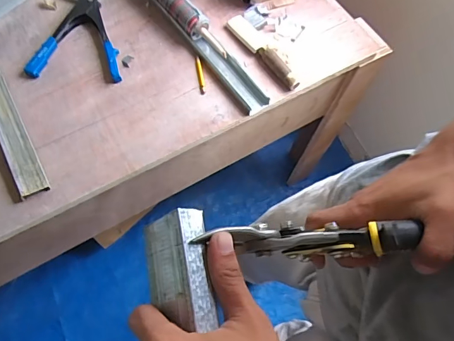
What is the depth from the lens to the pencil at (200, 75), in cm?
83.5
